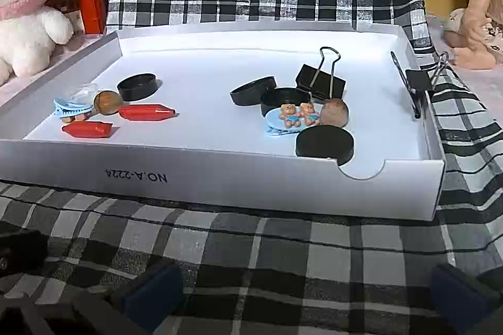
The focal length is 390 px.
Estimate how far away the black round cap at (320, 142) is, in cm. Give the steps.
Actual size ≈ 3.4 cm
Endpoints: (297, 137), (353, 149)
Size in pixels = √((353 − 297)² + (149 − 137)²) = 57 px
Distance from the camera = focal length × actual size / size in pixels = 390 × 3.4 / 57 = 23.3 cm
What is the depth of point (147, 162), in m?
0.178
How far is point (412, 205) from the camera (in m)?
0.175
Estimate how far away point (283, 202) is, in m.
0.181
